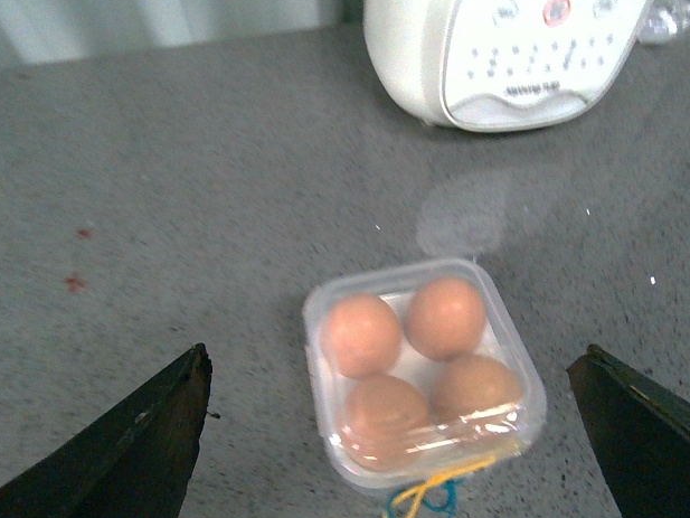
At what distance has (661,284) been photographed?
0.294 m

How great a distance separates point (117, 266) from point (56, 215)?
85 mm

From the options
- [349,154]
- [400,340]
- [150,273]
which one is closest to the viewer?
[400,340]

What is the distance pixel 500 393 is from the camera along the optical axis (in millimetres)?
188

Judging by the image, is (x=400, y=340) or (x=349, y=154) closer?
(x=400, y=340)

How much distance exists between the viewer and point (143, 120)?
0.432m

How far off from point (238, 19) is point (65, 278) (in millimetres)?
366

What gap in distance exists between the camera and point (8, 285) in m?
0.304

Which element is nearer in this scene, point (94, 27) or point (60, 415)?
point (60, 415)

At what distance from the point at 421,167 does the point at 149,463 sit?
1.097ft

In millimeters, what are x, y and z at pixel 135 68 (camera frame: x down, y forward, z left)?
(-212, 500, 233)

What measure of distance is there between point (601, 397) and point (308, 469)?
0.561 feet

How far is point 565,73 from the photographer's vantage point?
0.339 m

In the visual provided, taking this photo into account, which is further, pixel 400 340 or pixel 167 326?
pixel 167 326

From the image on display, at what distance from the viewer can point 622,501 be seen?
84 millimetres

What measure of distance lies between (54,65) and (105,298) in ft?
1.202

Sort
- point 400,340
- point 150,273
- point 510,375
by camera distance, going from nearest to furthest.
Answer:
point 510,375 < point 400,340 < point 150,273

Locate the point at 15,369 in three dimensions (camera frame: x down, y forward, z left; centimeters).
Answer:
(6.6, 26.4, 19.6)

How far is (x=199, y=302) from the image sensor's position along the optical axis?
0.955 feet

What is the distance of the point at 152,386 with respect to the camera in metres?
0.083

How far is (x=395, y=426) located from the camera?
7.23 inches

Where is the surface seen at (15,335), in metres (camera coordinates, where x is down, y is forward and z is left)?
(0.048, 0.279, 0.207)

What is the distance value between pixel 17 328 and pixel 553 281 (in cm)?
35.0
